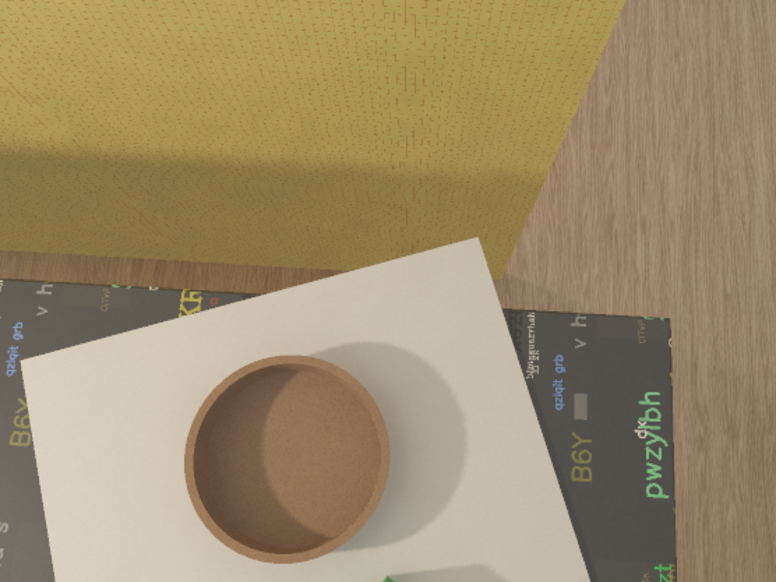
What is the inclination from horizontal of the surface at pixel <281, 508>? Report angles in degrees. 0
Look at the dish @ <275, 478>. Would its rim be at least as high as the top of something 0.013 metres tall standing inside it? Yep
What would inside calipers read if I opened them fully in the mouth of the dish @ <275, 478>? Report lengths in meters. 0.103
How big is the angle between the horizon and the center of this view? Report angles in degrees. 73
